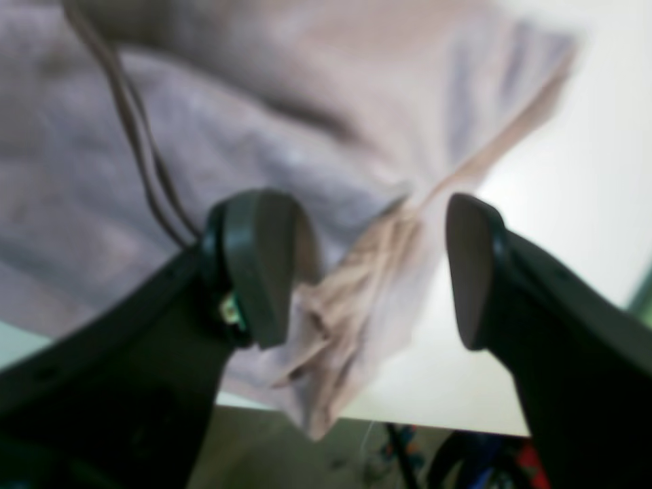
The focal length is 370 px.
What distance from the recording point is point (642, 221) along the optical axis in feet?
0.600

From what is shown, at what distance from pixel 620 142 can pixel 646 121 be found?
0.016 metres

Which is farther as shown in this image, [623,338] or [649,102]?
[649,102]

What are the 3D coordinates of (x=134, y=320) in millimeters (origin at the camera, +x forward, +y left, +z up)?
(70, 34, -13)

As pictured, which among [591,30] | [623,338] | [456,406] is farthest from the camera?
[456,406]

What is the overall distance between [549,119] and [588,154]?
30 millimetres

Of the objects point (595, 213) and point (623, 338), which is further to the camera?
point (595, 213)

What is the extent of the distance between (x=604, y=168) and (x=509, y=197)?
0.053m

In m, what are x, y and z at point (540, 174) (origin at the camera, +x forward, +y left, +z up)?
(0.165, -0.101, 0.033)

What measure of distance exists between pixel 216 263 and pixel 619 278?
220 mm

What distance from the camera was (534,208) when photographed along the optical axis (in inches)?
6.73

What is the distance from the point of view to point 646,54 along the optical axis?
152 mm

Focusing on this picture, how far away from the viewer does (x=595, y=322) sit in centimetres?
5.8

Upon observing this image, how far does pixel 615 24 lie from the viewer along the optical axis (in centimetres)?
14.6

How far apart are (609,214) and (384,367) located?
14.2cm

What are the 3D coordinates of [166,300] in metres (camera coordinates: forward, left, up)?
(0.074, 0.030, -0.011)

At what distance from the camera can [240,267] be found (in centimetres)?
8.5

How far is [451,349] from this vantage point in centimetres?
19.4

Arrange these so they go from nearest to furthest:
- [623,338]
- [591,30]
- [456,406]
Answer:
[623,338], [591,30], [456,406]

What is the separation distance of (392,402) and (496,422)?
7.6cm

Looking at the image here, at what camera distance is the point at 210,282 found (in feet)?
0.277

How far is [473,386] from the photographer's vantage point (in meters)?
0.206
